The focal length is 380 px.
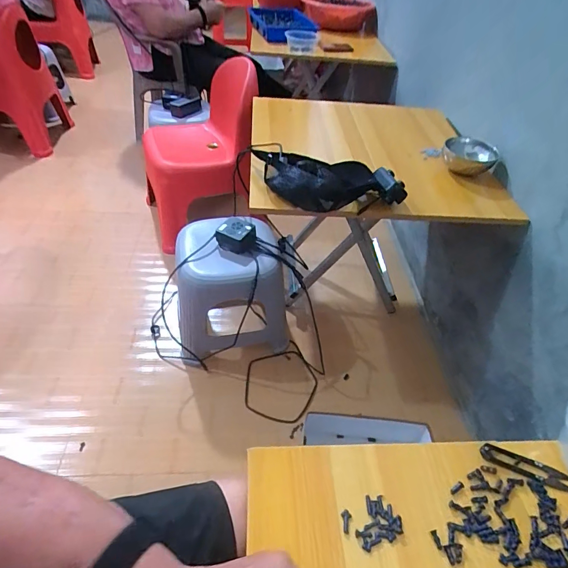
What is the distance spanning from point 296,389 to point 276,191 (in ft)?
1.776

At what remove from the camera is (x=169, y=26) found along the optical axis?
1632mm

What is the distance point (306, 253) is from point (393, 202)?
677mm

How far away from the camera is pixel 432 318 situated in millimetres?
1233

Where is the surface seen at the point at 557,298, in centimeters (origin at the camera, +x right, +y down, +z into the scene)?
(52.8, 2.8, 74.3)

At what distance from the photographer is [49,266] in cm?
141.7

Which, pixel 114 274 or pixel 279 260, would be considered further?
pixel 114 274

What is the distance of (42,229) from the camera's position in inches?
60.87

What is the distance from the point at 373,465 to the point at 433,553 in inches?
3.65

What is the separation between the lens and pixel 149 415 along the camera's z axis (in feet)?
3.238

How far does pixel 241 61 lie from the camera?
4.274 feet

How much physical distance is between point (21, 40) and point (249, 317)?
1897 mm

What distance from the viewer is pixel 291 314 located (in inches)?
48.86

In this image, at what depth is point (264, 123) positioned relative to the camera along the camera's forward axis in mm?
1324

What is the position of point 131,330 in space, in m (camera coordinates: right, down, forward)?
(-0.476, 0.146, 1.198)

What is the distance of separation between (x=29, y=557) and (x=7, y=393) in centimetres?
99.0

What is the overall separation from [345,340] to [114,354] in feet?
2.257

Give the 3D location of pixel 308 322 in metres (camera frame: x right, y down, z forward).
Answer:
(0.078, 0.123, 1.225)

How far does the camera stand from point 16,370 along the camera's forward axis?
1077mm

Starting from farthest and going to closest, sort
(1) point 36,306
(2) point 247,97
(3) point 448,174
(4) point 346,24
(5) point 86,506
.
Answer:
(4) point 346,24, (2) point 247,97, (1) point 36,306, (3) point 448,174, (5) point 86,506

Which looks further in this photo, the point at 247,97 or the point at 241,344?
the point at 247,97

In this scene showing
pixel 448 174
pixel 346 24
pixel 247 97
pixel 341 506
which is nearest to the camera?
pixel 341 506

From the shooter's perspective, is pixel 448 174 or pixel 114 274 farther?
pixel 114 274
